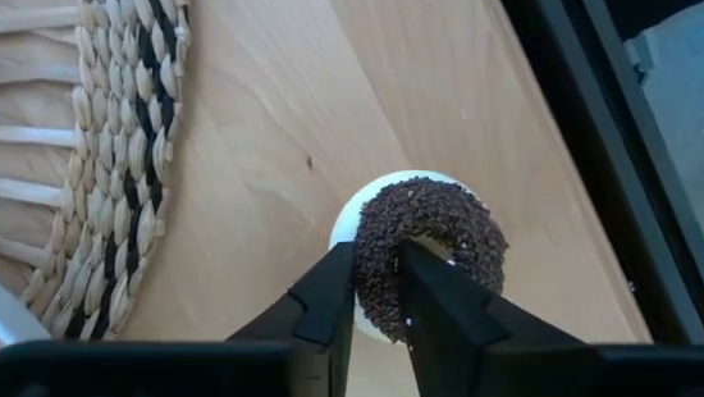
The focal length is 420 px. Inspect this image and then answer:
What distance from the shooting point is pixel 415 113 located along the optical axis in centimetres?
13.2

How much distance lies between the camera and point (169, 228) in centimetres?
12.4

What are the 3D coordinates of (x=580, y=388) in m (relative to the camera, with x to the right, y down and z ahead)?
(0.021, 0.018, 0.039)

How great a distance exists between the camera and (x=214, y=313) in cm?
12.7

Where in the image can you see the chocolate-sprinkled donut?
[429,247]

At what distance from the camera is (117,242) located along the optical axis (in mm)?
120

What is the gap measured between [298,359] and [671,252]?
159 millimetres

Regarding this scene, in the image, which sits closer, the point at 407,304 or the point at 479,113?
the point at 407,304

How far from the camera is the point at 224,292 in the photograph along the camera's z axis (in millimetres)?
127

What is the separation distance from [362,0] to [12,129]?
109mm

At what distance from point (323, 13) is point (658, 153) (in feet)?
0.39

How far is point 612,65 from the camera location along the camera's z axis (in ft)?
0.44

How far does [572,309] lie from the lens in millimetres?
144

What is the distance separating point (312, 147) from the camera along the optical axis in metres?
0.13

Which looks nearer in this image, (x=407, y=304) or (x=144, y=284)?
(x=407, y=304)

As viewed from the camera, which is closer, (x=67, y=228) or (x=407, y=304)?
(x=407, y=304)

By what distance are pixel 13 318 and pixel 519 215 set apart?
146 mm

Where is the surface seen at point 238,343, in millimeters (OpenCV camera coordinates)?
(-10, 13, 36)
